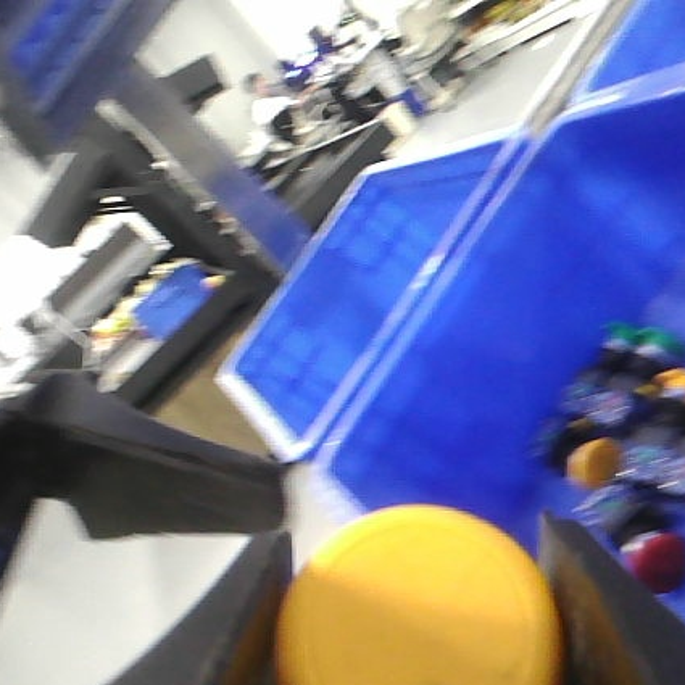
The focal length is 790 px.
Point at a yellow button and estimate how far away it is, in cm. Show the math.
Location: (418, 627)
Opposite edges: (278, 639), (560, 639)
Span in pixels = 560 − 278 = 282 px
Actual span ≈ 3.5 cm
Distance = focal length × actual span ÷ span in pixels = 790 × 3.5 ÷ 282 = 9.8 cm
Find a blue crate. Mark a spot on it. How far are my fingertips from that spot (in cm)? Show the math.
Where the fingertips would meet: pixel (421, 586), depth ≈ 11.7 cm
Blue crate: pixel (365, 269), depth ≈ 101.3 cm
Ahead = object depth − fingertip depth = 101.3 − 11.7 = 89.6 cm
Right of the fingertips ≈ -4.9 cm
Down from the fingertips ≈ -15.8 cm
Straight-line distance = √(ahead² + right² + down²) = √(89.6² + (-4.9)² + (-15.8)²) = 91.1 cm
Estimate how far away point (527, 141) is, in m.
0.627
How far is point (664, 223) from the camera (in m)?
0.607
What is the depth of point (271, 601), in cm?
9.7
